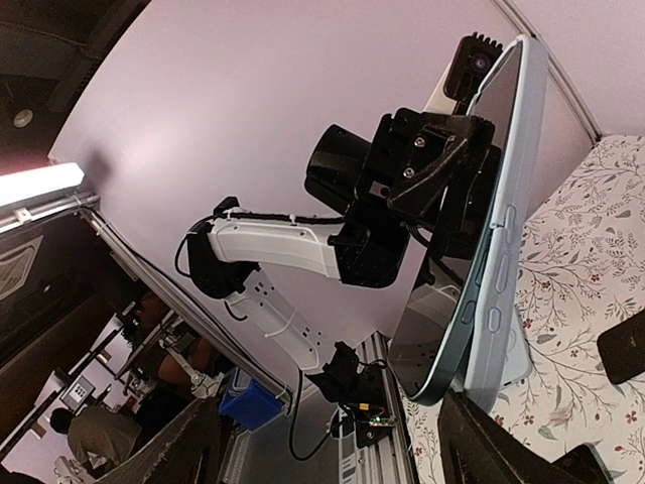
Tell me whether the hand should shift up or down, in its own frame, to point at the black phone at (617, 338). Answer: down
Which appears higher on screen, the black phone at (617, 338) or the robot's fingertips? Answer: the black phone at (617, 338)
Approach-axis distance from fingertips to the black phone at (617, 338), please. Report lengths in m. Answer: 0.154
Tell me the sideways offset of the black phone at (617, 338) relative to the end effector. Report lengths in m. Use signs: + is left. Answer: -0.349
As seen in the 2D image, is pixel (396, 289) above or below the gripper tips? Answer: above
